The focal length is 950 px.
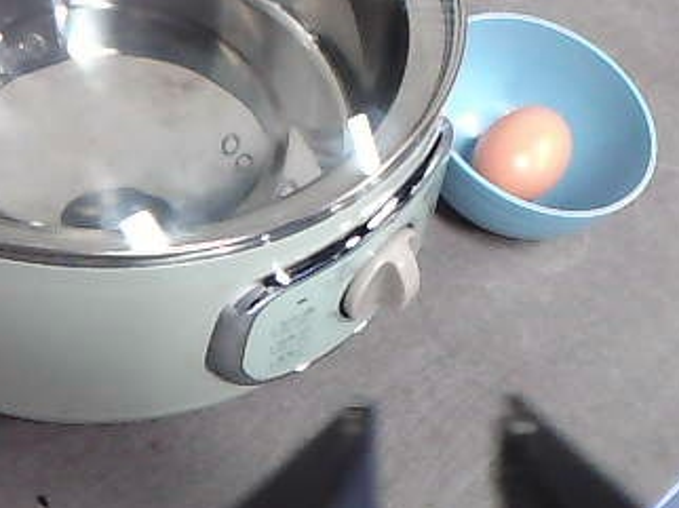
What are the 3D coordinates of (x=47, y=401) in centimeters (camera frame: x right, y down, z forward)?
(-9.8, 5.0, 33.9)

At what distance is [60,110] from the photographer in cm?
39.9

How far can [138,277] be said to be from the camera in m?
0.27

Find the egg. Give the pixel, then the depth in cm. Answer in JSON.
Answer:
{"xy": [521, 148], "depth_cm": 45.3}

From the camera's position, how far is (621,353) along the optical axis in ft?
1.43

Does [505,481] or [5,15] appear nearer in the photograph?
[505,481]

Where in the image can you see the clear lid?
(93,5)

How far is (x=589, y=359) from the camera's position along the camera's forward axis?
0.43 m

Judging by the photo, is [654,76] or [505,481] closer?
[505,481]

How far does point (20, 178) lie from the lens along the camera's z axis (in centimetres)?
38.3

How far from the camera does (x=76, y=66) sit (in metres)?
0.41

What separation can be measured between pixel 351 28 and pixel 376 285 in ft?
0.38

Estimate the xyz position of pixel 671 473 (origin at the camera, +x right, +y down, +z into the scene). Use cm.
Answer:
(14.5, 9.6, 41.0)

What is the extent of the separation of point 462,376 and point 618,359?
0.253 feet

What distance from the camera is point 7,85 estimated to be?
398 mm

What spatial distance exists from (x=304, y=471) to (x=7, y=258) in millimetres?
186

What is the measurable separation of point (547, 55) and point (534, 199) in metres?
0.07

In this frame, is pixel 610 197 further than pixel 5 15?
Yes

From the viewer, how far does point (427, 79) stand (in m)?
0.32

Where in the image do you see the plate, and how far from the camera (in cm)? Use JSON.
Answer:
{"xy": [614, 184], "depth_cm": 43.3}
